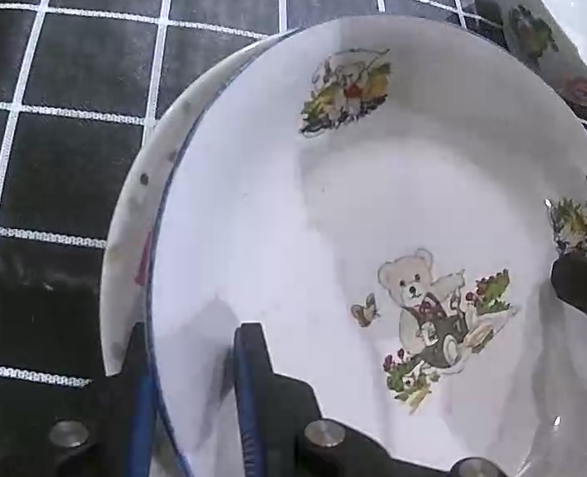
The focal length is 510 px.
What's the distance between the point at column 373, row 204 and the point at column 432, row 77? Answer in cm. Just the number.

4.7

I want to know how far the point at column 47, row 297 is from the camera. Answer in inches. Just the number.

5.8

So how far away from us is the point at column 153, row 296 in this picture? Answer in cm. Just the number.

10.3

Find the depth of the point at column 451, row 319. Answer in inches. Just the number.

6.7

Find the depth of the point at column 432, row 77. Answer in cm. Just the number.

15.9

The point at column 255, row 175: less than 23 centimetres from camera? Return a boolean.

true

